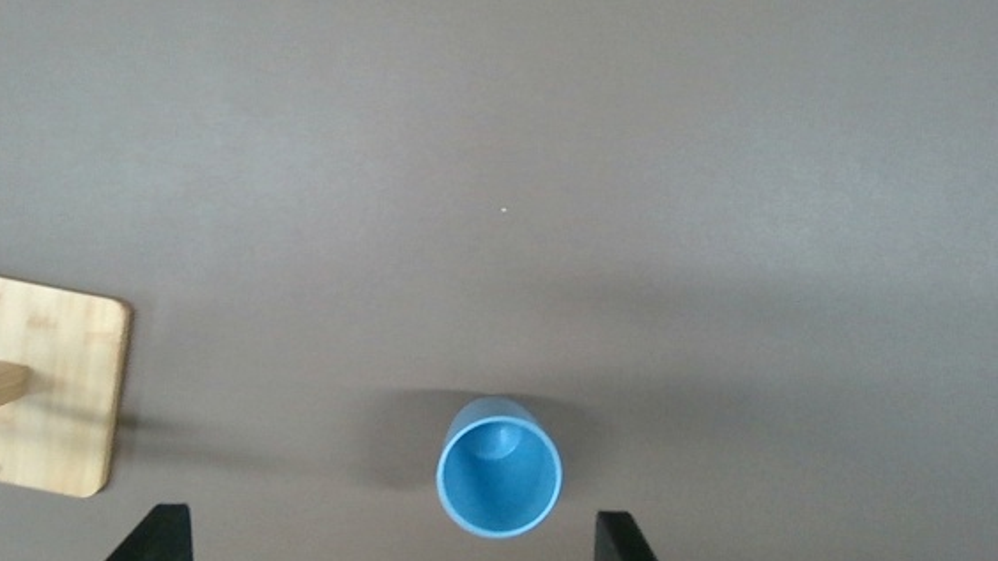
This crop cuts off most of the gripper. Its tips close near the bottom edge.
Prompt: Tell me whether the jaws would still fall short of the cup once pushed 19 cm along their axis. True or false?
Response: true

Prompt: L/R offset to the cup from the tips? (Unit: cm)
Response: right by 5.6 cm

